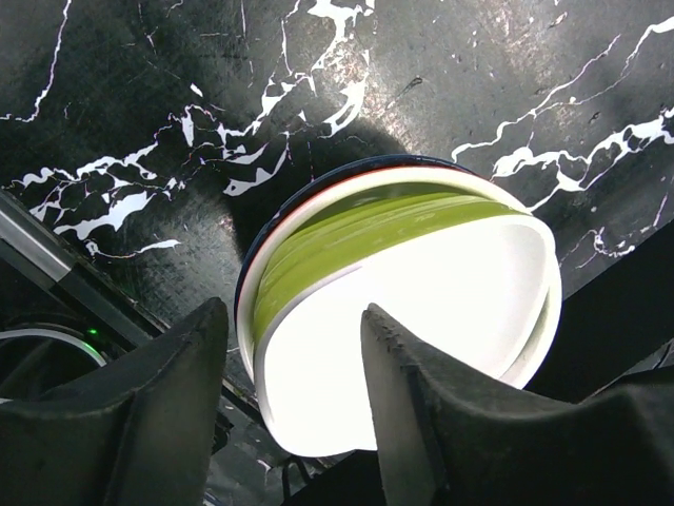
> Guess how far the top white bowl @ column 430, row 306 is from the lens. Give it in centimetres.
16.6 centimetres
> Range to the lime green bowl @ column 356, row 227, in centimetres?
13.2 centimetres
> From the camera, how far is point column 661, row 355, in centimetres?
20.4 centimetres
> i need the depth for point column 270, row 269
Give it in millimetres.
141 millimetres
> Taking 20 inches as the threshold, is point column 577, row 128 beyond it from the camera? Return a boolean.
False
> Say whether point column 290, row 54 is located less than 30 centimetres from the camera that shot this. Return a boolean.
True
